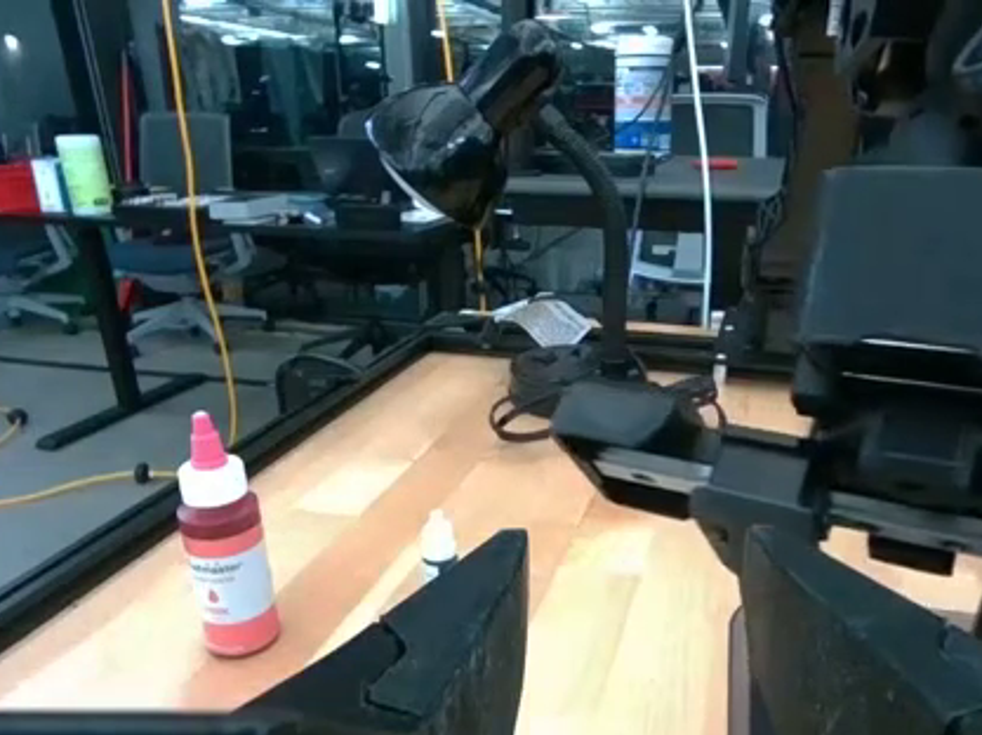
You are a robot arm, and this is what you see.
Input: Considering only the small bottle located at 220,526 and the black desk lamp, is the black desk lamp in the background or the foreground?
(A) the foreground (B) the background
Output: B
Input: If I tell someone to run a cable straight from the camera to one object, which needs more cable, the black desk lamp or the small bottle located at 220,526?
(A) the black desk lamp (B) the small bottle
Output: A
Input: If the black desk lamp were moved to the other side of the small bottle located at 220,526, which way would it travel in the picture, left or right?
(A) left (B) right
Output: A
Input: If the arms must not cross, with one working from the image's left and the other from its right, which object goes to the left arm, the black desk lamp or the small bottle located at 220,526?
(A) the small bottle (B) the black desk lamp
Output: A
